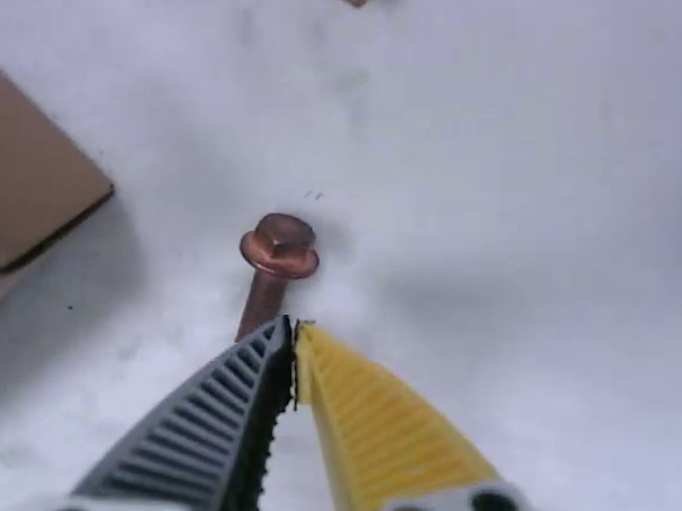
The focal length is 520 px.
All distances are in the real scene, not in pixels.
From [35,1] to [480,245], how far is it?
0.130 m

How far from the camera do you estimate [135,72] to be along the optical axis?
132 millimetres

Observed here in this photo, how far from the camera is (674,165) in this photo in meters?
0.134

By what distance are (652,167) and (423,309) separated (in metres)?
0.070

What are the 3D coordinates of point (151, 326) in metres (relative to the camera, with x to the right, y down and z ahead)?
(-0.059, 0.022, 0.164)

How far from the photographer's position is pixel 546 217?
0.468ft

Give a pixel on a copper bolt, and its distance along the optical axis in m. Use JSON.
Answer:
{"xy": [274, 263], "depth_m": 0.139}

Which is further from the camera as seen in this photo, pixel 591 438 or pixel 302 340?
pixel 591 438

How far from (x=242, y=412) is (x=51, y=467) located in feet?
0.449

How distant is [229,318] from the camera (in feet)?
0.529

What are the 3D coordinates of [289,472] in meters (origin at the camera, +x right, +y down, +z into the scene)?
(-0.018, 0.076, 0.184)

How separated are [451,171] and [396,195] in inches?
0.61

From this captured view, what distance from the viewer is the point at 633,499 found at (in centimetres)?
18.1

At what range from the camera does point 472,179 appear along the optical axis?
5.48 inches

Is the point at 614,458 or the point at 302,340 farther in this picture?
the point at 614,458

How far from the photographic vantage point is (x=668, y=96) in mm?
127

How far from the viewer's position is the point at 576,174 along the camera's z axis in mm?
137
